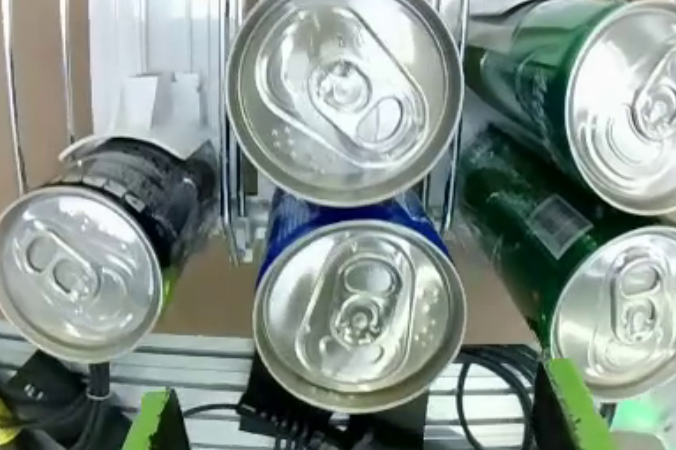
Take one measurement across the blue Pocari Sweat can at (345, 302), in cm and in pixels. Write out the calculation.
True size: about 5.0 cm
Endpoints: (255, 300), (465, 305)
Size in pixels = sqrt((465 - 255)^2 + (305 - 300)^2) = 210 px
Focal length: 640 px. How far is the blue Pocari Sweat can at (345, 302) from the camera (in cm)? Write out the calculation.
Distance = focal length * true size / size in pixels = 640 * 5.0 / 210 = 15.2 cm
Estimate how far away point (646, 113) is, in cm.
13.4
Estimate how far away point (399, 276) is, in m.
0.147
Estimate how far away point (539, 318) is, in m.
0.157
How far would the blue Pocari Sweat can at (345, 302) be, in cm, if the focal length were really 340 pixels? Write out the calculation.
Distance = focal length * true size / size in pixels = 340 * 5.0 / 210 = 8.1 cm
